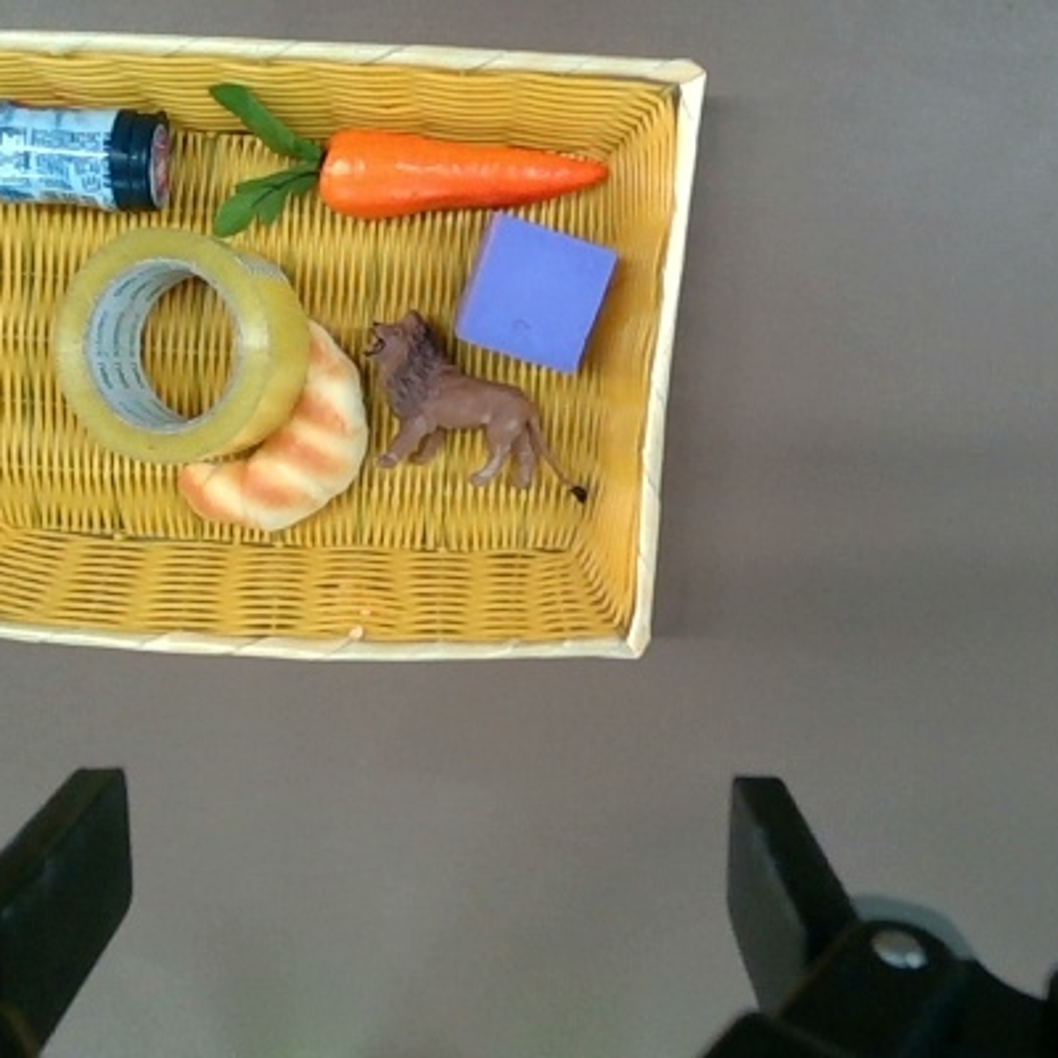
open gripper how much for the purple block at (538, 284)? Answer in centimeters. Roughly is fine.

6 cm

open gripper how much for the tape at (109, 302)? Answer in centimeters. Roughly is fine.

12 cm

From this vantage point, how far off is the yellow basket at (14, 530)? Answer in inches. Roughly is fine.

22 in

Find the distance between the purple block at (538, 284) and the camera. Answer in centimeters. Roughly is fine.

48 cm

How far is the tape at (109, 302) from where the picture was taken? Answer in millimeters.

494 mm

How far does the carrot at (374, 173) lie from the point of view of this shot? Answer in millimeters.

496 mm

